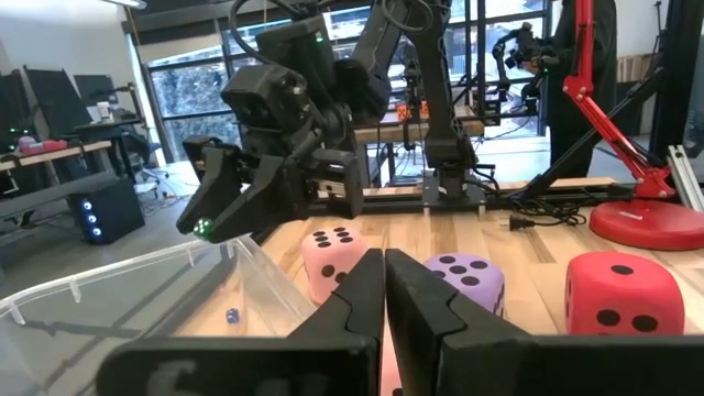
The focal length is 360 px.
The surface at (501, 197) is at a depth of 2.3 ft.
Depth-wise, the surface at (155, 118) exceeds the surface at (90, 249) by 6.9 ft.
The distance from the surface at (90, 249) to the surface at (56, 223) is 3.7 ft.
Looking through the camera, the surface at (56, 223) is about 12.5 ft away.
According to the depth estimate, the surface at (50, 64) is 12.9 ft from the camera.
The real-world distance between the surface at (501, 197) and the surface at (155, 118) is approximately 18.6 ft.
